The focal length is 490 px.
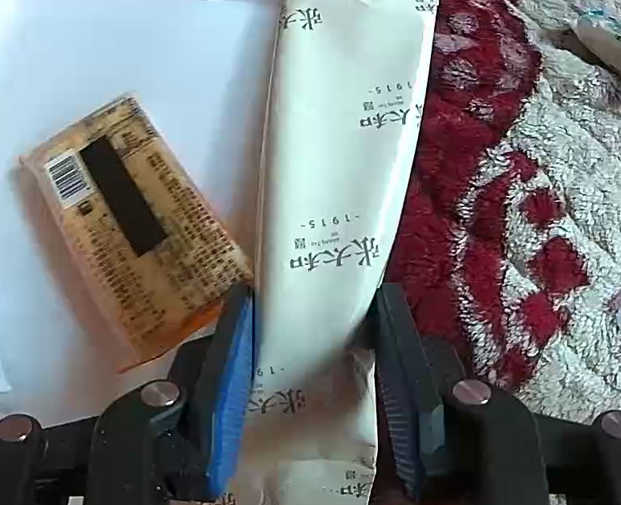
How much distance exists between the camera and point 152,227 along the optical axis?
0.182m

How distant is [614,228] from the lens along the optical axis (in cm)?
22.9

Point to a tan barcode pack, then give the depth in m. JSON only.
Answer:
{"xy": [137, 214], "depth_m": 0.183}

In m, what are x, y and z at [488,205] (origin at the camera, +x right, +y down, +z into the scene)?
(0.090, -0.022, 0.238)

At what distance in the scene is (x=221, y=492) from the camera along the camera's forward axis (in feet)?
0.243

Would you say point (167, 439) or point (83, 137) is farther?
point (83, 137)

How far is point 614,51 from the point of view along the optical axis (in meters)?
0.254

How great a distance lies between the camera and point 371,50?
0.124 metres

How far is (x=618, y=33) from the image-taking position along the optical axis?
249mm

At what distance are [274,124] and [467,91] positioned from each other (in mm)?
185

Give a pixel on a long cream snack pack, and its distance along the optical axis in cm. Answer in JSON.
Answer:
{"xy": [346, 158], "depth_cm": 12.0}

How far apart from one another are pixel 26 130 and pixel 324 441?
0.211 m

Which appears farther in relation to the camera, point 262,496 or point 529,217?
point 529,217

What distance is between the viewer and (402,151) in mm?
121

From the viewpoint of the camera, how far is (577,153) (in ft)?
0.811

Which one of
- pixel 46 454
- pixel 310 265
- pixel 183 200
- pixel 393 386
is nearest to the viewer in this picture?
pixel 46 454

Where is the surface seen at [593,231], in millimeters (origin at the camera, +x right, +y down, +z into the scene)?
(149, -6, 230)

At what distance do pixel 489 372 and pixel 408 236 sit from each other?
0.255ft

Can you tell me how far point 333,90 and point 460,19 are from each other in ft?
0.735
